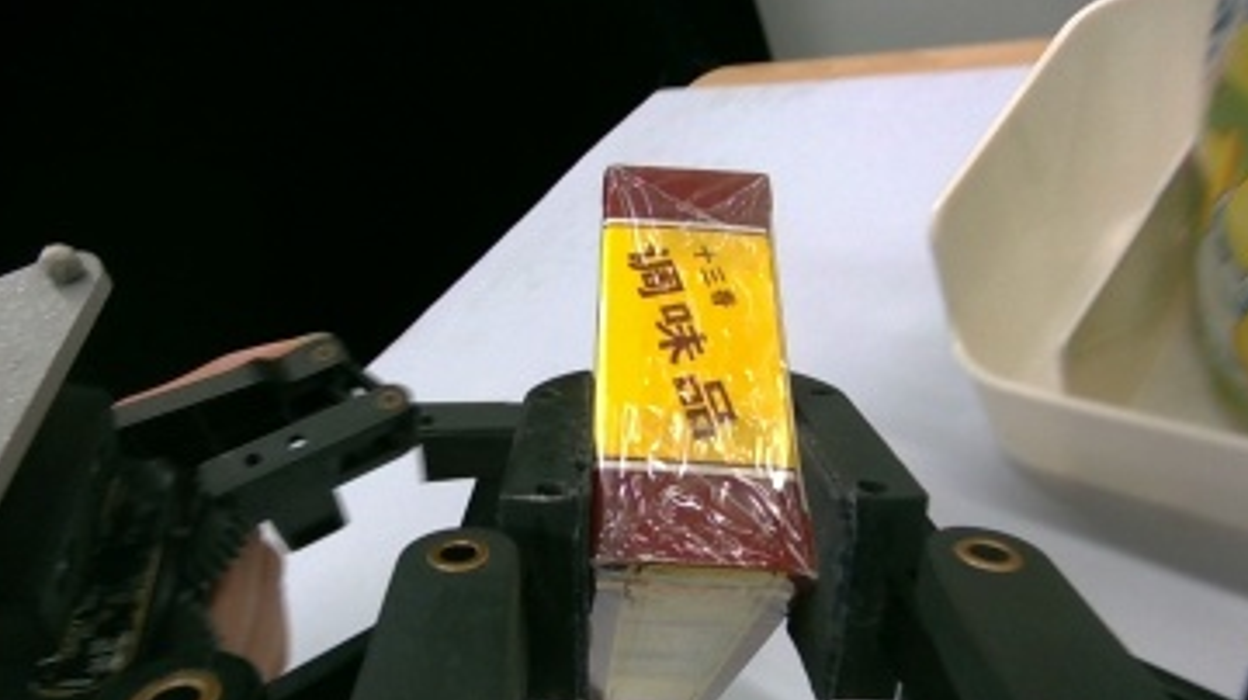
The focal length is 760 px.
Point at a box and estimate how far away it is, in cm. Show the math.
Pixel: (702, 528)
Edge pixels: (597, 453), (794, 456)
Size in pixels = sqrt((794 - 597)^2 + (456 - 453)^2) = 197 px
Actual size ≈ 2.2 cm
Depth = focal length * actual size / size in pixels = 760 * 2.2 / 197 = 8.5 cm
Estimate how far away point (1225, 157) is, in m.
0.178
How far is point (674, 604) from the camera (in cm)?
8.2
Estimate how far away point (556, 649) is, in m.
0.080
